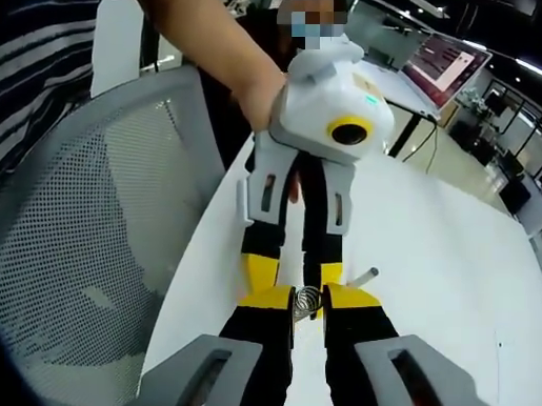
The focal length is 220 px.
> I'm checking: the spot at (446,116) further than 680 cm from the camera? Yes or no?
No
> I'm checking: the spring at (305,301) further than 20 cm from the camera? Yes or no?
No
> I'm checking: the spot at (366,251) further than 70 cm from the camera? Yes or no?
No
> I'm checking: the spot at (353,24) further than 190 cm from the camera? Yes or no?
Yes
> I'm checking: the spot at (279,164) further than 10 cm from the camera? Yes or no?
Yes
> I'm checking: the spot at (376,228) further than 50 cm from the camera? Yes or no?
No
